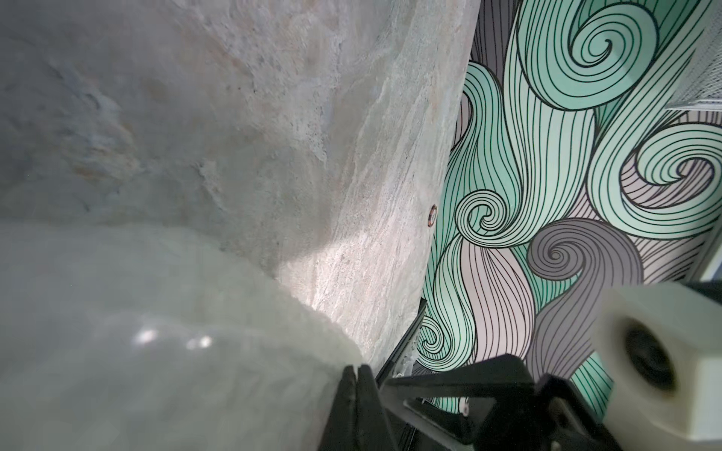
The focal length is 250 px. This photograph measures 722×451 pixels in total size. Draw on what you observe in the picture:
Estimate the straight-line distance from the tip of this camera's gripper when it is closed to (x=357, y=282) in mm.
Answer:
177

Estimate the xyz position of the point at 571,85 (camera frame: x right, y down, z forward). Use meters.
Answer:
(0.365, -0.225, 0.428)

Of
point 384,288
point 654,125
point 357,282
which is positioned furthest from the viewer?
point 654,125

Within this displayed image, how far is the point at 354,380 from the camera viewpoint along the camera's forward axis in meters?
0.08

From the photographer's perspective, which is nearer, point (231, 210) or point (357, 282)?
point (231, 210)

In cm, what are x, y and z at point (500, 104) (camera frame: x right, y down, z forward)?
(27.4, -22.1, 48.4)

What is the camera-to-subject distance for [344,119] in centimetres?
19.2

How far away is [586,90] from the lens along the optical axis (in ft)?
1.38

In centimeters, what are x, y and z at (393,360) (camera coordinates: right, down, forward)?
(7.4, 25.0, 50.7)

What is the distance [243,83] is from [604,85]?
561 millimetres

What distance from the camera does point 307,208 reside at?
0.581 ft

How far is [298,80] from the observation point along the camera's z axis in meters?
0.15

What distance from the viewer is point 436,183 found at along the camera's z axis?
456 millimetres

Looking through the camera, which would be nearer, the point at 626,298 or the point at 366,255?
the point at 626,298

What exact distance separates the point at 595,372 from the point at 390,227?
1.896 feet

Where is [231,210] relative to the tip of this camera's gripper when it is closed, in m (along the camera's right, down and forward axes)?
(-0.064, -0.059, 0.034)

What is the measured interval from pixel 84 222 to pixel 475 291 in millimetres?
652

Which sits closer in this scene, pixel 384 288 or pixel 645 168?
pixel 384 288

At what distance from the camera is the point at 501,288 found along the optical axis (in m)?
0.57

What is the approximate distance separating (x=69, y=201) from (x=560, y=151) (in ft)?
2.01

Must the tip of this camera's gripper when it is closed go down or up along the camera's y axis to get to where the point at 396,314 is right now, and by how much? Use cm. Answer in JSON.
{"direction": "down", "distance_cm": 9.8}

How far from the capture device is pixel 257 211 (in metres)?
0.14

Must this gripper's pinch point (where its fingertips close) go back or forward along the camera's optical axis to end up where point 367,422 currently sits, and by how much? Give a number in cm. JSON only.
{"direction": "back", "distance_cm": 2.9}

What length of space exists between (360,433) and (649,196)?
61.4 centimetres

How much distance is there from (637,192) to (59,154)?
0.67 m

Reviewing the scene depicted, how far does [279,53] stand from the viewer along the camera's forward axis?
133mm

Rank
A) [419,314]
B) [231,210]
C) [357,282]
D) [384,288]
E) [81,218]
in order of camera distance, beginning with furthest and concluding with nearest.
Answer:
[419,314], [384,288], [357,282], [231,210], [81,218]
